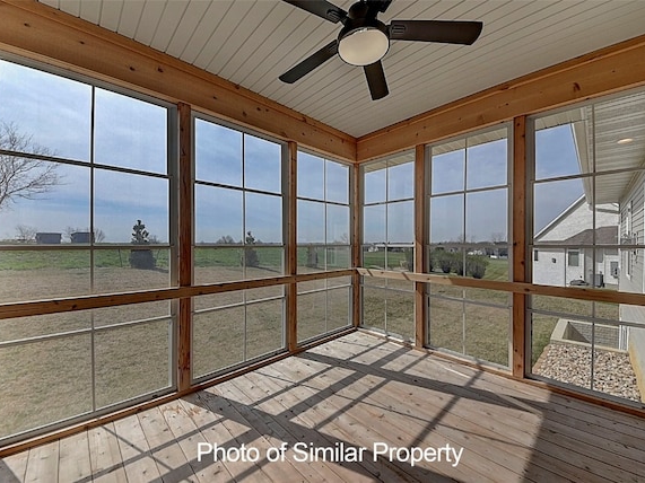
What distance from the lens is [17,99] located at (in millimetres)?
1966

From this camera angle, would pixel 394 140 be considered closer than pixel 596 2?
No

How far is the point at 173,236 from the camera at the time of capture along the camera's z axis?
2.58 m

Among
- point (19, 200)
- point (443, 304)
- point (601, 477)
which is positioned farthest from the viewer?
point (443, 304)

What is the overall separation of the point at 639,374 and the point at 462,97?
2965 mm

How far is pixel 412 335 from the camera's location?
3.71m

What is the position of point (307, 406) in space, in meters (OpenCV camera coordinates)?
(-0.12, 1.38, 2.39)

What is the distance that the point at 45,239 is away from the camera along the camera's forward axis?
6.70 ft

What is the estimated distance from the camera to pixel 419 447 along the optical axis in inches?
74.7

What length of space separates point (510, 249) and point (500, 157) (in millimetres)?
975

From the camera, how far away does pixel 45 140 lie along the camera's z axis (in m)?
2.06

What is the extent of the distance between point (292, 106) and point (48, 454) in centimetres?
358

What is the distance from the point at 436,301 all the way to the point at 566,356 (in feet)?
4.20

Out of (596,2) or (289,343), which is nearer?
(596,2)

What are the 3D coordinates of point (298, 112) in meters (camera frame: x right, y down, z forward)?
(-0.28, -1.57, 3.48)

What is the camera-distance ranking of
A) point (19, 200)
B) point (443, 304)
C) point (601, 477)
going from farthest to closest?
1. point (443, 304)
2. point (19, 200)
3. point (601, 477)

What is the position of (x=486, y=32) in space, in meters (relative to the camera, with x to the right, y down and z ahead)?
(1.21, -1.54, 2.06)

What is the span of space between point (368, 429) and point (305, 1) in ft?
8.87

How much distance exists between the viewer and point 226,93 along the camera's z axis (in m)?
2.84

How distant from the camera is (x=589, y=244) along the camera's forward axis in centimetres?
240

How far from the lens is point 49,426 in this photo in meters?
2.03

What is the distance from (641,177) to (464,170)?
4.57 feet
